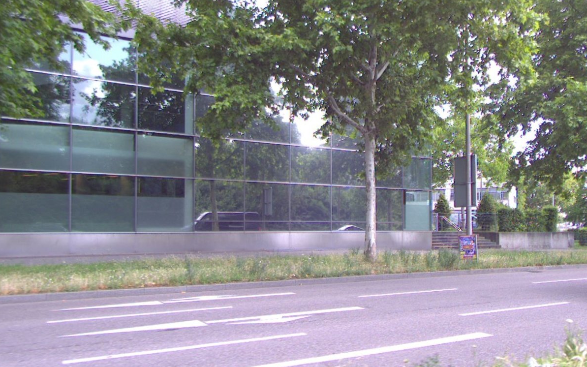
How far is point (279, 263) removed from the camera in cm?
1383

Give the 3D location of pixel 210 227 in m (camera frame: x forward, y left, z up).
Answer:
(23.98, 4.05, -2.10)

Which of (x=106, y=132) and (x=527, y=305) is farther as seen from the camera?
(x=106, y=132)

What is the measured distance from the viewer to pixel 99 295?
1094 cm

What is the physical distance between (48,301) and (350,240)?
18994mm

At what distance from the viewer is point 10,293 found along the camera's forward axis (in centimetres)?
1031

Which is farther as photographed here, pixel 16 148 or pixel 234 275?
pixel 16 148

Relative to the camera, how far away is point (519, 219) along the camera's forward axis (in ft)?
113

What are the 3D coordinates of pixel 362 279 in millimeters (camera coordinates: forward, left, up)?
(13735, -1995, -2648)

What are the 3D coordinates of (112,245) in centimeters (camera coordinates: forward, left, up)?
(2170, 792, -264)

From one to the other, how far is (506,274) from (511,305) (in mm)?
6760

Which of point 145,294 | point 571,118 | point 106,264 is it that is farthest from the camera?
point 571,118

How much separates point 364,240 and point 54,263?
1718 cm

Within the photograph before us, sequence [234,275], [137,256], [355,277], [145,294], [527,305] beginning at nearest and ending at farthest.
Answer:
[527,305]
[145,294]
[234,275]
[355,277]
[137,256]

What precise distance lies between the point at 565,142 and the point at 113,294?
2189 centimetres

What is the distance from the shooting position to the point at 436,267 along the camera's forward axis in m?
15.9

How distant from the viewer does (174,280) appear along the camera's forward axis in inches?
472

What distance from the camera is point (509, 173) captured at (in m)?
46.8

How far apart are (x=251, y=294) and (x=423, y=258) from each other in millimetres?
8258

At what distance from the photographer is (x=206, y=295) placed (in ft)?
34.4

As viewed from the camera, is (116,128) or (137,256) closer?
(137,256)

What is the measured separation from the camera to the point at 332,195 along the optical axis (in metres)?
74.4

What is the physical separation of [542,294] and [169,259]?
37.8ft
